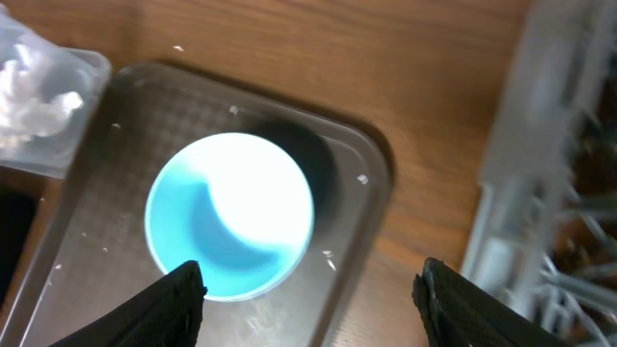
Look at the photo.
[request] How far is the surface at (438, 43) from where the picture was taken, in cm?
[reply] Maybe 26.4cm.
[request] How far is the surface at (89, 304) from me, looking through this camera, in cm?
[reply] 30.6cm, roughly.
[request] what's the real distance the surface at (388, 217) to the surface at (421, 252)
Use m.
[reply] Approximately 0.037m.
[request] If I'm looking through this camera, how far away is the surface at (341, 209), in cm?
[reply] That's 26.3cm.
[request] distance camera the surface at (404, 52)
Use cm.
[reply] Around 27.0cm.
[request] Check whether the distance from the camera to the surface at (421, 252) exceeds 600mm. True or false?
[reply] False.
